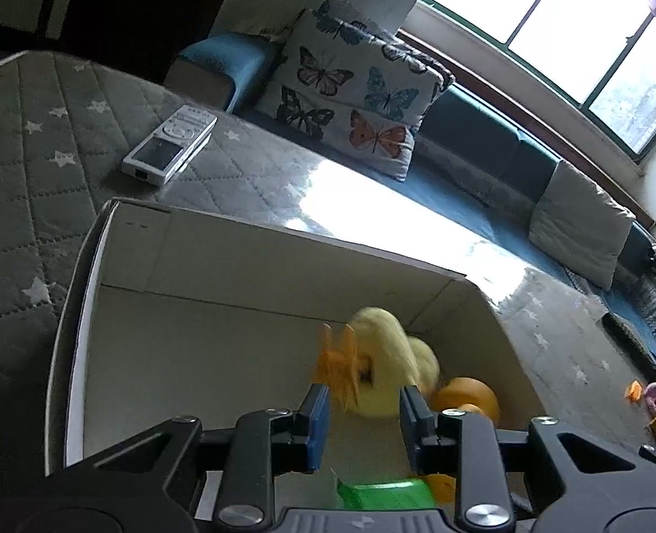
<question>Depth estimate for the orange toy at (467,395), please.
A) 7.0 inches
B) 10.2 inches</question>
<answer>B</answer>
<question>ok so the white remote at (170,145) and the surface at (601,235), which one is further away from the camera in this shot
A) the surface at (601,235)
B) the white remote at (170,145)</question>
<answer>A</answer>
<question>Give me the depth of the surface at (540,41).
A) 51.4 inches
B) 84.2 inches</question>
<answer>B</answer>
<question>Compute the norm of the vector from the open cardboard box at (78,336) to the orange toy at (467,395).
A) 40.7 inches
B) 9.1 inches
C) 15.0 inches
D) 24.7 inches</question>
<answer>B</answer>
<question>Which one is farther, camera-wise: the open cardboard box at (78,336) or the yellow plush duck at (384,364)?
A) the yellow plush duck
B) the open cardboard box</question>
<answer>A</answer>
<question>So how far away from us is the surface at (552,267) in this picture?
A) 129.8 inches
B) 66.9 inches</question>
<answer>B</answer>
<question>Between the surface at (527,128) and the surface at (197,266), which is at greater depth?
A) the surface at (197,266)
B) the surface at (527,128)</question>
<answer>B</answer>
